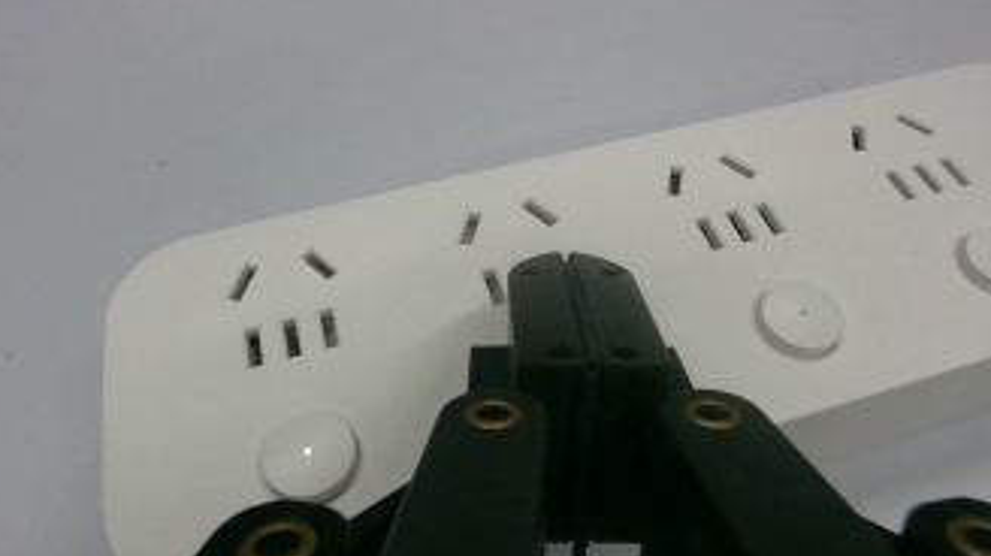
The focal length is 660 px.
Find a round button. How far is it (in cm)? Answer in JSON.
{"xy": [309, 445], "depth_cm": 10.0}
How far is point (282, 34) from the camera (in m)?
0.213
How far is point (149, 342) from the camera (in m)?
0.112
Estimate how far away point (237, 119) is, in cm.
19.0
